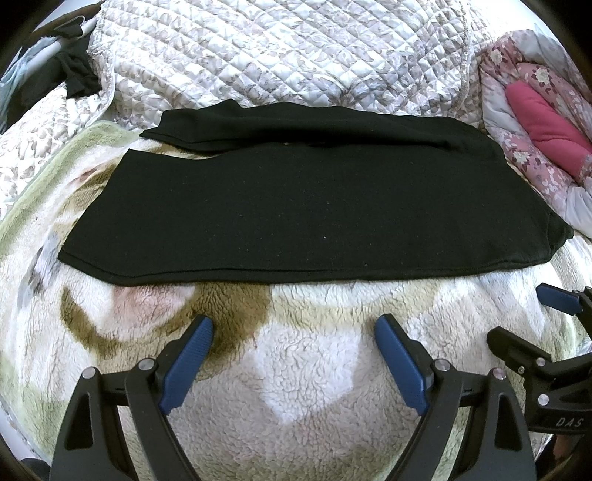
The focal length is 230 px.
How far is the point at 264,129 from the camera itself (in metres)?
0.229

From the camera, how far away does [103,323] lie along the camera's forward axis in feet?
0.357

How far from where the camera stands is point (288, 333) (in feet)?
0.355

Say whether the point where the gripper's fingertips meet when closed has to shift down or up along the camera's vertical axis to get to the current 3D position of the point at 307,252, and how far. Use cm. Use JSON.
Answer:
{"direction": "up", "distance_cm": 3.6}

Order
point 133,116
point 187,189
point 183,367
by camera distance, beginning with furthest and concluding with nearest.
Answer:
point 133,116 > point 187,189 > point 183,367

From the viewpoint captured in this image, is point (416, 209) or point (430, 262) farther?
point (416, 209)

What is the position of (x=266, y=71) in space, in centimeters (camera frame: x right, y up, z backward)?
(-4.5, 31.9, -30.2)

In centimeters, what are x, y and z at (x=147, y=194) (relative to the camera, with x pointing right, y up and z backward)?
(-13.3, 5.5, -17.3)

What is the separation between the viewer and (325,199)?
165mm

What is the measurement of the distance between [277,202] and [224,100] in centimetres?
31.4

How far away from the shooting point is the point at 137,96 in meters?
0.277

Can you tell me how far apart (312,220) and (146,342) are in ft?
0.426

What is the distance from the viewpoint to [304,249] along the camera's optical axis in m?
0.134

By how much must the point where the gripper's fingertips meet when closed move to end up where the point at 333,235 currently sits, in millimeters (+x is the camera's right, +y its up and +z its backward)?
(26, 46, -11)

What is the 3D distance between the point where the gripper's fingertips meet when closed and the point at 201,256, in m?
0.066

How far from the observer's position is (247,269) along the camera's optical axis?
0.128 m

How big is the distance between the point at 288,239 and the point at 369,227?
0.181ft

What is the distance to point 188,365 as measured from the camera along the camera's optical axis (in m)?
0.077

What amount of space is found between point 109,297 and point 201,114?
237mm

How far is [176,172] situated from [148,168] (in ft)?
0.116

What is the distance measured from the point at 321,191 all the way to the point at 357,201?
29 millimetres

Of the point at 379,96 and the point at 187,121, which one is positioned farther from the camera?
the point at 379,96

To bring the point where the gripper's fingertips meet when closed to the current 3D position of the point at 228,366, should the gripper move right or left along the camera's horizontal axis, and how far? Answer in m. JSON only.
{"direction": "left", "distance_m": 0.030}

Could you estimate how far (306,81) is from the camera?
31.7cm

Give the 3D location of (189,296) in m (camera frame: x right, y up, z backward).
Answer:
(-0.061, -0.025, -0.124)

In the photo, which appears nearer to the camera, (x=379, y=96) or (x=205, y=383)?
(x=205, y=383)

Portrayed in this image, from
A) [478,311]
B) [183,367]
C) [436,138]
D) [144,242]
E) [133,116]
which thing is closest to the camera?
[183,367]
